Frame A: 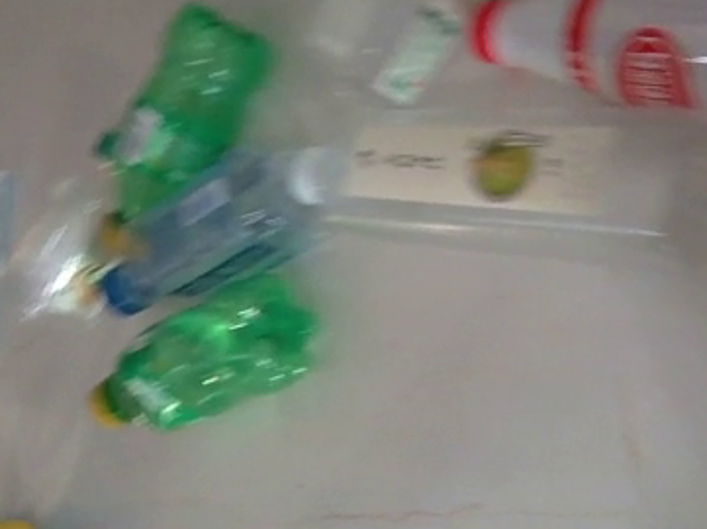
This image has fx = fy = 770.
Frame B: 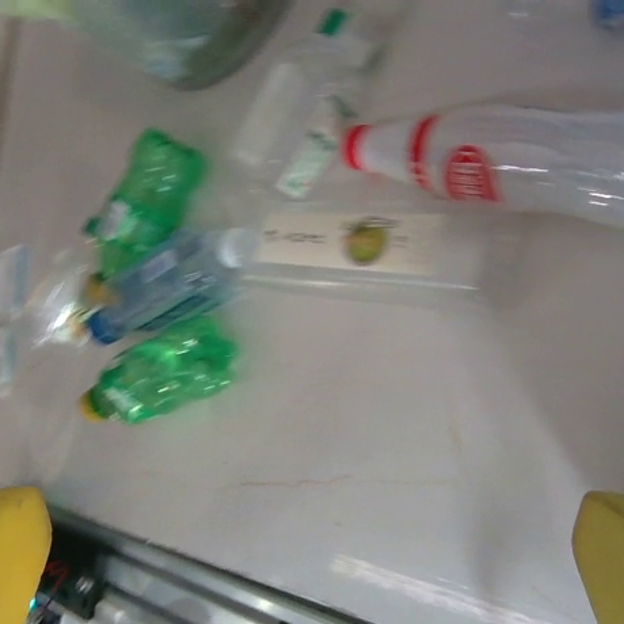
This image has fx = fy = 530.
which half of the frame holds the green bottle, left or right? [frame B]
left
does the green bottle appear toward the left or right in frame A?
left
